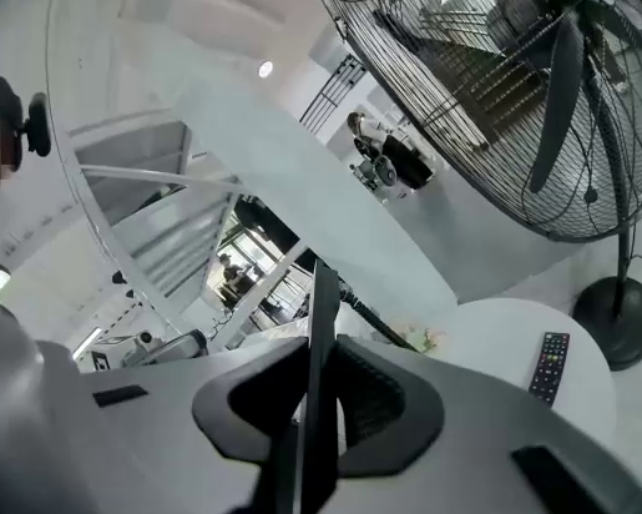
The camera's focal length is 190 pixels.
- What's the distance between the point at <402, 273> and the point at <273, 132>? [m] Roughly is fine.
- 0.64 m
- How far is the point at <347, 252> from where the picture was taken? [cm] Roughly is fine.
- 64 cm
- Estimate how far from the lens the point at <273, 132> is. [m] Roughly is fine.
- 0.51 m
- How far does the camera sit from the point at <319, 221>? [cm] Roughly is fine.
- 61 cm
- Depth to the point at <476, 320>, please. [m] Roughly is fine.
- 0.33 m
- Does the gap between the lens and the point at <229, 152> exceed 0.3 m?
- Yes
